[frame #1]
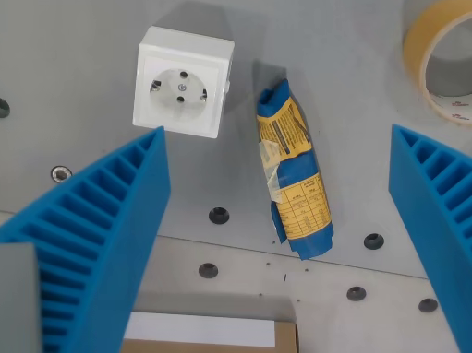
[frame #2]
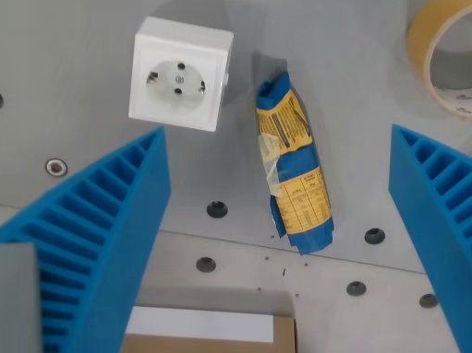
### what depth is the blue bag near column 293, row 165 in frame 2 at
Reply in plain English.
Approximately 42.9 centimeters.

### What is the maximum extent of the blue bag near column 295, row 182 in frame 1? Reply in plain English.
Maybe 15.0 centimeters.

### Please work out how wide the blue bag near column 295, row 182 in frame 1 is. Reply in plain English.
roughly 4.2 centimeters

